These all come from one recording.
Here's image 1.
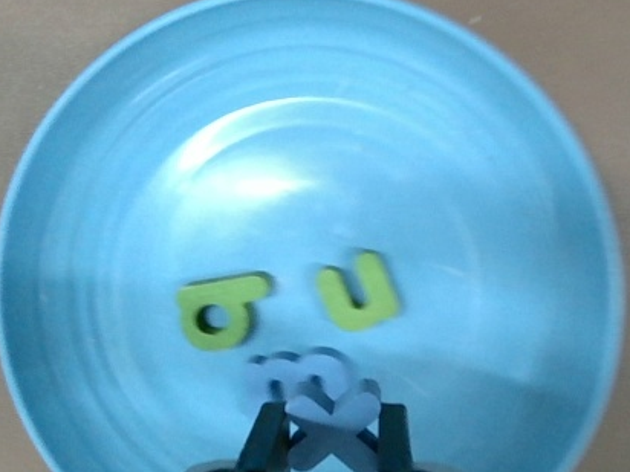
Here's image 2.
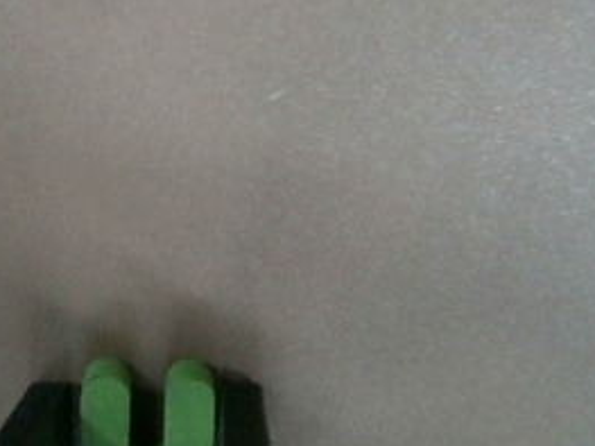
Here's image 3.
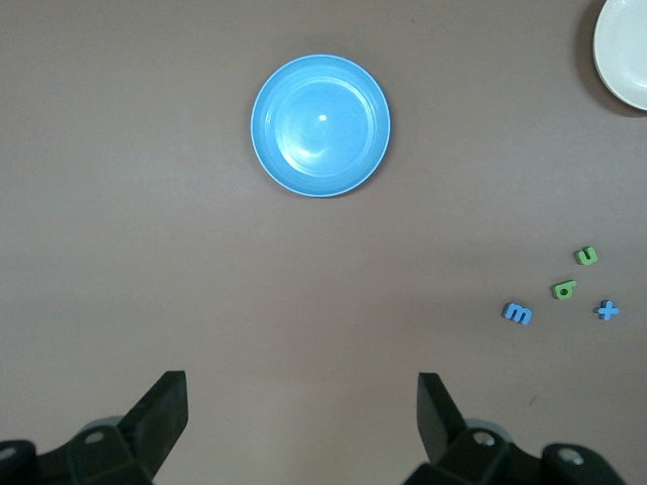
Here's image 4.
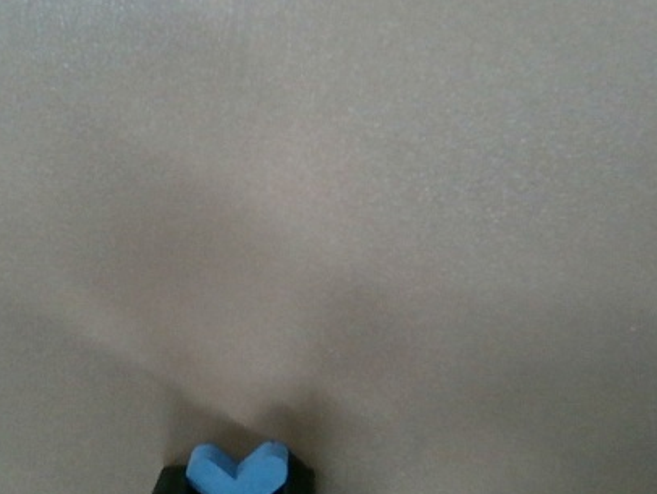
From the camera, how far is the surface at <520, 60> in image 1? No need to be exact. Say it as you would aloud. One hundred ninety-five millimetres.
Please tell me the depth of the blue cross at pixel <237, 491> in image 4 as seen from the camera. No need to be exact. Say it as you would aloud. One hundred forty-one millimetres.
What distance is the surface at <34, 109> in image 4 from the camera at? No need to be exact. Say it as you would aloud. One hundred thirty-two millimetres.
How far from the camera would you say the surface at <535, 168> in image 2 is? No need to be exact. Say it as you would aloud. One hundred fifty-seven millimetres.
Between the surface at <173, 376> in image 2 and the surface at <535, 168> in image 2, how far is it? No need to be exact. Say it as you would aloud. Seventy-two millimetres.
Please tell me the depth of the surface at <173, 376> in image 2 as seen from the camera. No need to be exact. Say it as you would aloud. One hundred fifty millimetres.
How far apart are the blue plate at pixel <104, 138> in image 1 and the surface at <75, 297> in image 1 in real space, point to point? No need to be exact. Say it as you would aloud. Fifty-five millimetres.
